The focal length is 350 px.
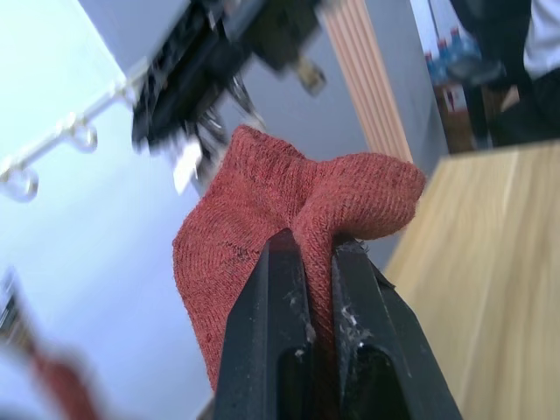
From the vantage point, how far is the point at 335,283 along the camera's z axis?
0.224ft

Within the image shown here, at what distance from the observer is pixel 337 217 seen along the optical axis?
3.00 inches

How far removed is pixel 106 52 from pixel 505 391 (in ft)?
3.228

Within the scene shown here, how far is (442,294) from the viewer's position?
12.08 inches

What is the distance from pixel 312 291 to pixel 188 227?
75mm

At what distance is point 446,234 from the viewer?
0.365 meters

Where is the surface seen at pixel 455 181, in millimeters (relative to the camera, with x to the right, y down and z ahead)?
(234, -33, 435)

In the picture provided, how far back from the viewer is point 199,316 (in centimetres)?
11.8

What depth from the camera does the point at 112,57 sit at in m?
0.852

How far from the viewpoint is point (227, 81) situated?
15.8cm

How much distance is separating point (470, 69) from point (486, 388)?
89.0 centimetres

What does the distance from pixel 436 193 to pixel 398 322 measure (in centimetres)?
41.6

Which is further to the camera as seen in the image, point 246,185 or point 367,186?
point 246,185

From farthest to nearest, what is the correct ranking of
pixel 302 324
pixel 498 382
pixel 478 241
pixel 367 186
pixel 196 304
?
1. pixel 478 241
2. pixel 498 382
3. pixel 196 304
4. pixel 367 186
5. pixel 302 324

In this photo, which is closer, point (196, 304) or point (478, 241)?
point (196, 304)

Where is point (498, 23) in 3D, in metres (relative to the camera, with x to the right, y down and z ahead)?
(0.598, -0.486, 0.890)

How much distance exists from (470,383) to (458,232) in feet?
0.563

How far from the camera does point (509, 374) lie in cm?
22.4

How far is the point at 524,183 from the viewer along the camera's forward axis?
0.372 m

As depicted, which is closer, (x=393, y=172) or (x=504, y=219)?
(x=393, y=172)

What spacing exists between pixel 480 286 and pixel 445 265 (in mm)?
42

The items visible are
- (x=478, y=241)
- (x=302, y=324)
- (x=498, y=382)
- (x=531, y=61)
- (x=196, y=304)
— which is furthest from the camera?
(x=531, y=61)

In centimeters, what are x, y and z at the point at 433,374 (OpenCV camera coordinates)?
(2.7, 2.9, 5.7)
